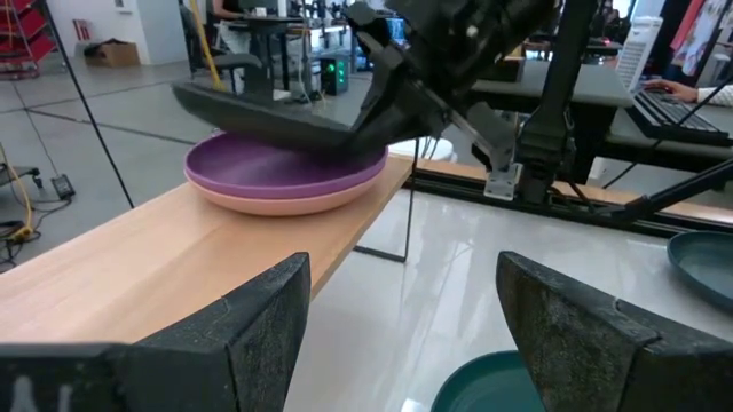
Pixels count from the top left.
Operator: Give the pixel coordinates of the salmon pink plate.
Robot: 281,204
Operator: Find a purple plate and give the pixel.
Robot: 288,171
